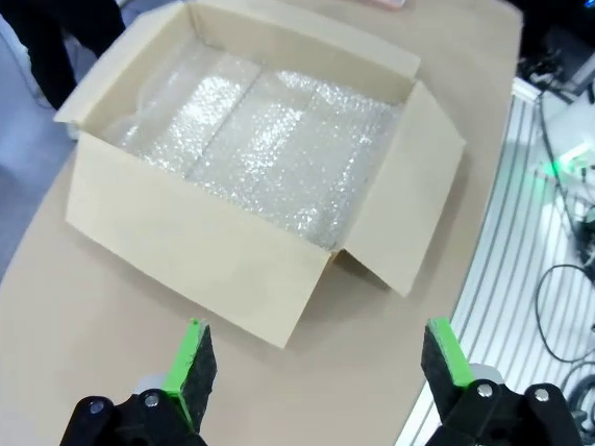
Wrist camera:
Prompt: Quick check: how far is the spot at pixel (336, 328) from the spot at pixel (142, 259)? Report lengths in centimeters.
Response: 25.0

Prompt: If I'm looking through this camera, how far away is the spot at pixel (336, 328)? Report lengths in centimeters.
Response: 44.7

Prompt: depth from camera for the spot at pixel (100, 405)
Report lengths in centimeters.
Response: 8.7

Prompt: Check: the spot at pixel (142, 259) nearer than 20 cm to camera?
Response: No

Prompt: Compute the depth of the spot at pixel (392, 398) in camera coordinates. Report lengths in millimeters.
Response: 422

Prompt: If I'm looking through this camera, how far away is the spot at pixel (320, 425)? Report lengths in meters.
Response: 0.411

